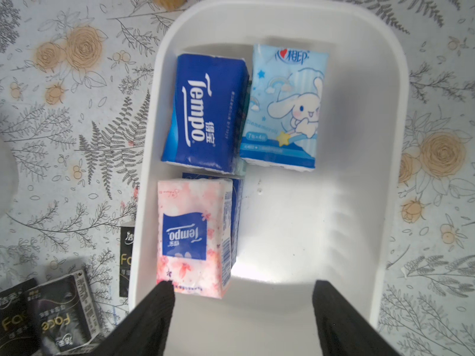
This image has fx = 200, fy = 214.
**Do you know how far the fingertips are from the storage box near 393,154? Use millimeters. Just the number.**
115

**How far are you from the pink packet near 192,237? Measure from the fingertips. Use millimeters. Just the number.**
54

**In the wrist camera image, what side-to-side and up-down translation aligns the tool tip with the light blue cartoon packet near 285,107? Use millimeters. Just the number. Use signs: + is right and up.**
+26, +68

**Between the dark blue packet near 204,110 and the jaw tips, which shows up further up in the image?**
The dark blue packet near 204,110

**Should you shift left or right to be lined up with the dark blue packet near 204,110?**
left

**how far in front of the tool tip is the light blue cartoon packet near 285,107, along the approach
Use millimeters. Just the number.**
72

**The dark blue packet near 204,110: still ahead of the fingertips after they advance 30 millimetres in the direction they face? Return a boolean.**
True

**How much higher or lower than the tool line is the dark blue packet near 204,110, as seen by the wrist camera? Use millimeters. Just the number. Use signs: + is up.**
+66

